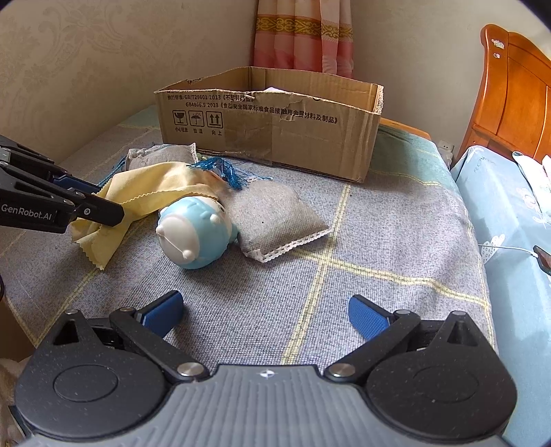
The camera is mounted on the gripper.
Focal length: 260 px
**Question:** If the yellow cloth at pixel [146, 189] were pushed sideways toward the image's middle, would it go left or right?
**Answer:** right

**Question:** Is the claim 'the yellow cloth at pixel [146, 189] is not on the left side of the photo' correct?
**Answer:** no

